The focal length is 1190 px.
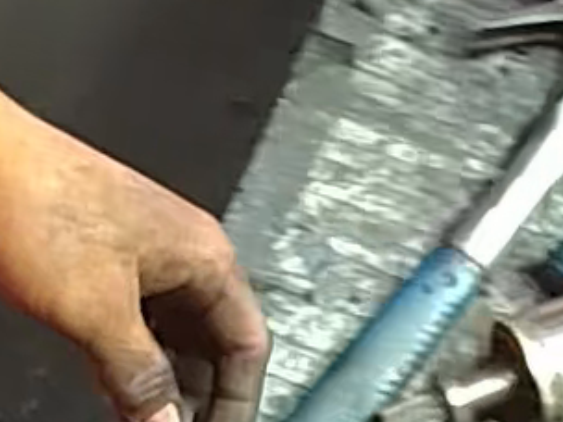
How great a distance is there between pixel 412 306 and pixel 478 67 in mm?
141

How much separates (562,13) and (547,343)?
171 millimetres

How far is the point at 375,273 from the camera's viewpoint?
0.571 m

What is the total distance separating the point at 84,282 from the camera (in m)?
0.400

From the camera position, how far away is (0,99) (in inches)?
16.49

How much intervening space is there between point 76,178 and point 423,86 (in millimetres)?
249

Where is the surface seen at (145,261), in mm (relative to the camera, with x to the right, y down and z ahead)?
(-48, 18, 420)

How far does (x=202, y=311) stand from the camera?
44.0 centimetres

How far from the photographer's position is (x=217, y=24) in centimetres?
166.4

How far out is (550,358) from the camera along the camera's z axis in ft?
1.700

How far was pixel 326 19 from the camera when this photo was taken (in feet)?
2.027

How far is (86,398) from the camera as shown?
142.9 cm

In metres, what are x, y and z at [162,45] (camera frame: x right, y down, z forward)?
(-0.166, -0.228, 1.674)

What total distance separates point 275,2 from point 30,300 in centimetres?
129.7

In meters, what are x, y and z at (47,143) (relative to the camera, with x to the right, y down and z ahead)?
(-0.081, -0.023, 0.414)

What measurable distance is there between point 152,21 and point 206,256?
4.206 ft

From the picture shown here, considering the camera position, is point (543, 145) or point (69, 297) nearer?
point (69, 297)

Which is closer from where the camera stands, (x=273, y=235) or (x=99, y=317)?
(x=99, y=317)

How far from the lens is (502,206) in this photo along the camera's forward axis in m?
0.566

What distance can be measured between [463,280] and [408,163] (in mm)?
74
